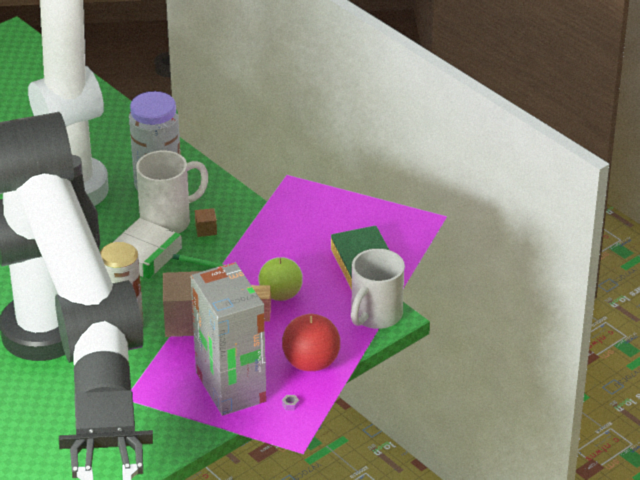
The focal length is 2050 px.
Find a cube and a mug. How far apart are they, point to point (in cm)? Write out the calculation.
Cube: pixel (205, 222), depth: about 297.7 cm
Mug: pixel (377, 288), depth: about 278.8 cm
Difference across the image: about 26.0 cm
Depth difference = 297.7 - 278.8 = 18.9 cm
Straight-line distance = sqrt(difference across the image^2 + depth difference^2) = sqrt(26.0^2 + 18.9^2) = 32.1 cm
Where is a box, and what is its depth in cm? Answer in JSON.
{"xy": [151, 245], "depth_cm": 293.6}
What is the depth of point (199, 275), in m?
2.654
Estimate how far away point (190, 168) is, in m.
2.983
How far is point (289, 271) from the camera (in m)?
2.847
